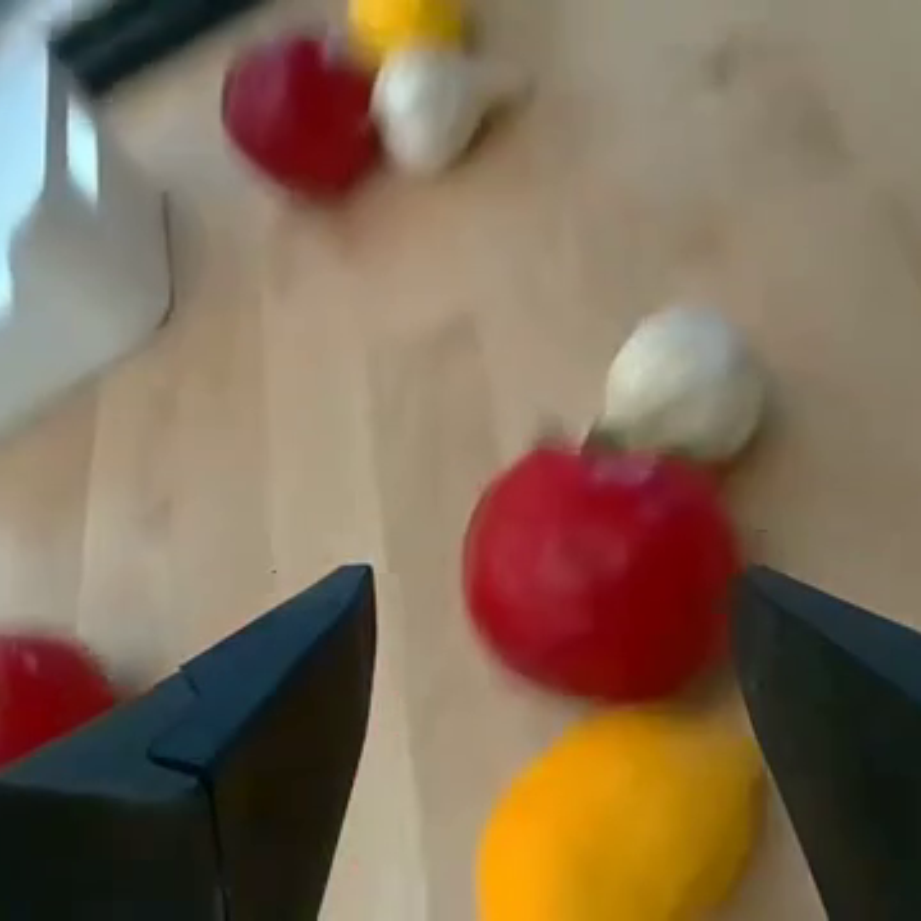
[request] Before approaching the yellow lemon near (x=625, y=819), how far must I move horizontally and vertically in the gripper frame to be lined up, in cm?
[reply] Move the gripper 1.8 cm right and 7.2 cm down.
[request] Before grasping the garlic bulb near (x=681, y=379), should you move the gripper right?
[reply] yes
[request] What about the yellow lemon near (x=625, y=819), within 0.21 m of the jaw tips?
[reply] yes
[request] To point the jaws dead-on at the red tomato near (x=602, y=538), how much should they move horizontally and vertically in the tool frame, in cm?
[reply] The alignment correction needed for the red tomato near (x=602, y=538) in the gripper's own frame is 1.5 cm right and 2.2 cm down.
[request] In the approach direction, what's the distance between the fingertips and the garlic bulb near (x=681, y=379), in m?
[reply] 0.115 m ahead.
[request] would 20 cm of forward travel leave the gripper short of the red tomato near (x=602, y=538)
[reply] no
